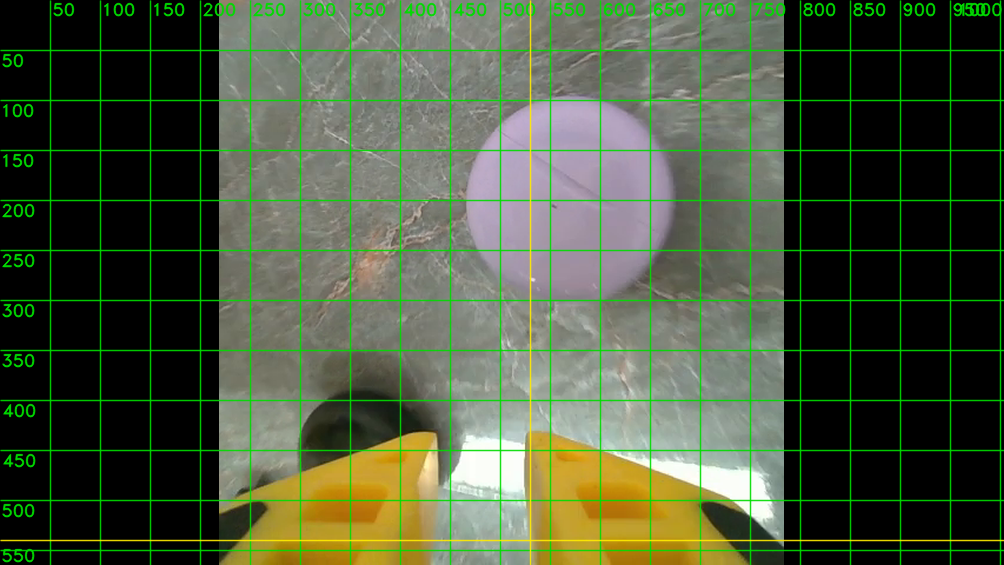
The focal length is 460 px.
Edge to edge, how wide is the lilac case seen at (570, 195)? Around 48 millimeters, I'd say.
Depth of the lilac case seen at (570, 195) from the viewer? Its depth is about 103 millimeters.
